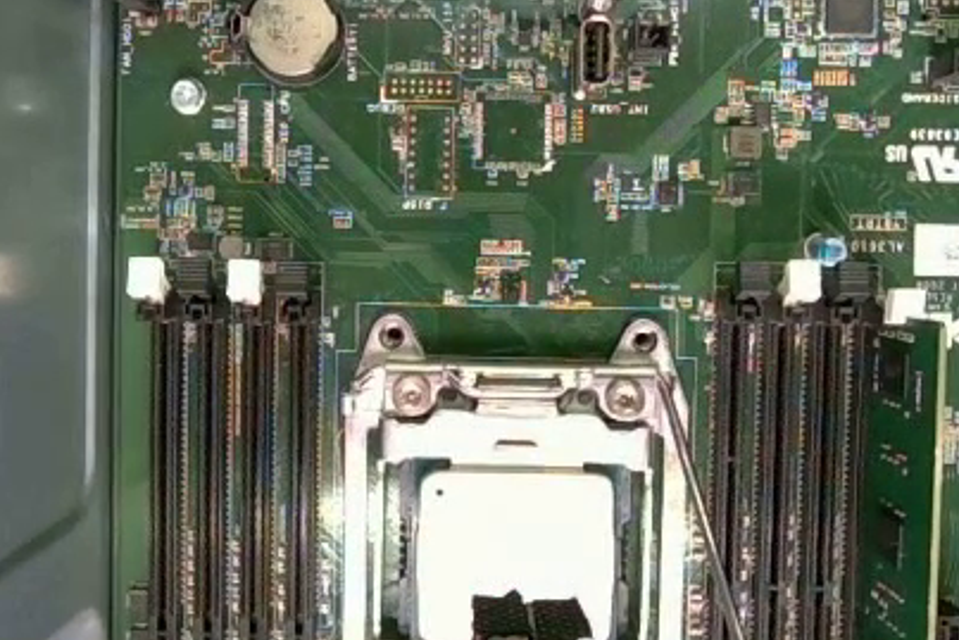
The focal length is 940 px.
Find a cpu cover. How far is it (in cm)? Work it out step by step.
Pixel: (505, 400)
Opposite edges: (346, 518), (684, 518)
Size in pixels = 684 − 346 = 338 px
Physical size ≈ 7.5 cm
Distance from the camera = focal length × physical size / size in pixels = 940 × 7.5 / 338 = 20.9 cm
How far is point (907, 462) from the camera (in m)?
0.19
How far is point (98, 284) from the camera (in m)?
0.20
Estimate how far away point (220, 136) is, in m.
0.21
